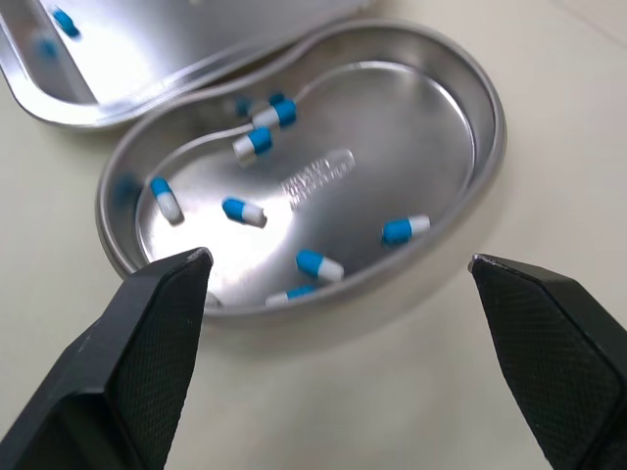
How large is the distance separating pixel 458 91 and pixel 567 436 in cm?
16.2

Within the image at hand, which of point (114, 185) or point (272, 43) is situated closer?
point (114, 185)

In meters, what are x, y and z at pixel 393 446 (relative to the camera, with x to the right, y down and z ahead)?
(0.024, 0.064, 0.116)

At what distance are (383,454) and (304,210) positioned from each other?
0.328 ft

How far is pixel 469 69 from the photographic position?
0.172 meters

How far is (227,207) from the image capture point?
0.168m

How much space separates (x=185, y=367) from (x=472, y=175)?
5.45 inches

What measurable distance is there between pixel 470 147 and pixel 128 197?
0.510 feet

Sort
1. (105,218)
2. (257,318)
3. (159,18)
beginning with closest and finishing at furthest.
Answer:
(257,318), (105,218), (159,18)

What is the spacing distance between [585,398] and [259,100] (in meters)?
0.172

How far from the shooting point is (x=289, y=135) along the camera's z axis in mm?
188

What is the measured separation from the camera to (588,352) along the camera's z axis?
2.39 inches

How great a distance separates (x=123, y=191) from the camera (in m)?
0.159

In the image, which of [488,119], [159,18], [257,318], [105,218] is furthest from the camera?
[159,18]

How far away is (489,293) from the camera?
9.4cm

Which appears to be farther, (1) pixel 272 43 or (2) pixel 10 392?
(1) pixel 272 43

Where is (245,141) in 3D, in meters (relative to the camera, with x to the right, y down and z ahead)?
(-0.033, -0.047, 0.182)

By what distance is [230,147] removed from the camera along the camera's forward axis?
0.185 meters

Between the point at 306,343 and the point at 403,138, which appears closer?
the point at 306,343

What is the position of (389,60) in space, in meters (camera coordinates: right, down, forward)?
(0.040, -0.095, 0.200)

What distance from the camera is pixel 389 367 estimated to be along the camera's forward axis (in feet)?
0.437

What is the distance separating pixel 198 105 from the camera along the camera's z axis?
17.3cm

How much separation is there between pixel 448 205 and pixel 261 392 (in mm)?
107
